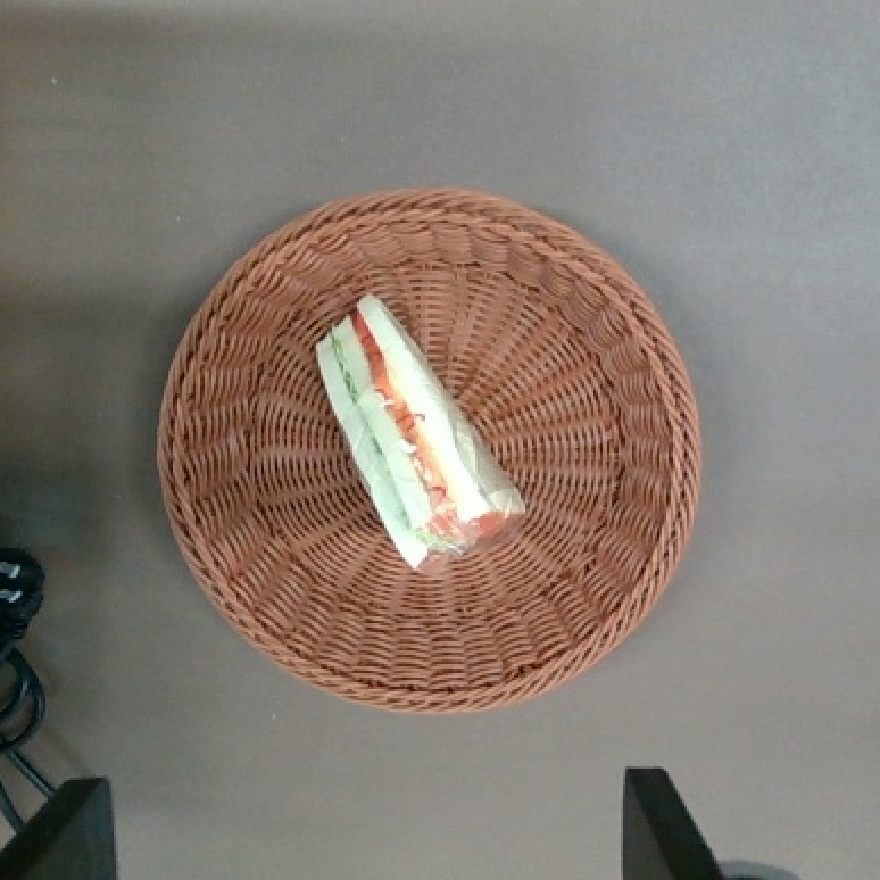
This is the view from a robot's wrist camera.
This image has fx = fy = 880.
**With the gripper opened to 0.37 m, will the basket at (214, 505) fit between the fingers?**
Yep.

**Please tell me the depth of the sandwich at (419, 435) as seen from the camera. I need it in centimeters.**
42.7

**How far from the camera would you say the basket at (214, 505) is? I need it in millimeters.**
502

